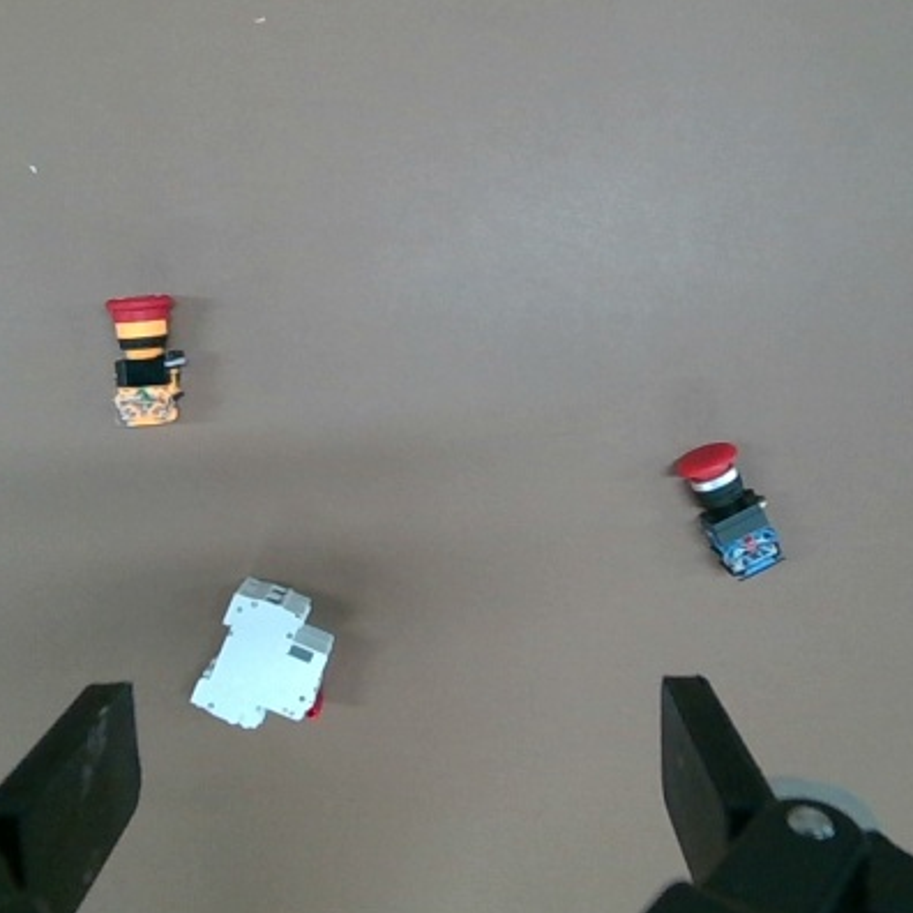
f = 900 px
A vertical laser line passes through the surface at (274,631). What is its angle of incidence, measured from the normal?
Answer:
approx. 2 deg
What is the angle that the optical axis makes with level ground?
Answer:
approx. 81 deg
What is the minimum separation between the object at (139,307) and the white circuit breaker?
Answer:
approx. 16.6 cm
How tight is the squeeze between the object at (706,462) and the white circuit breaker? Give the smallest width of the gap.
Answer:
approx. 23.1 cm
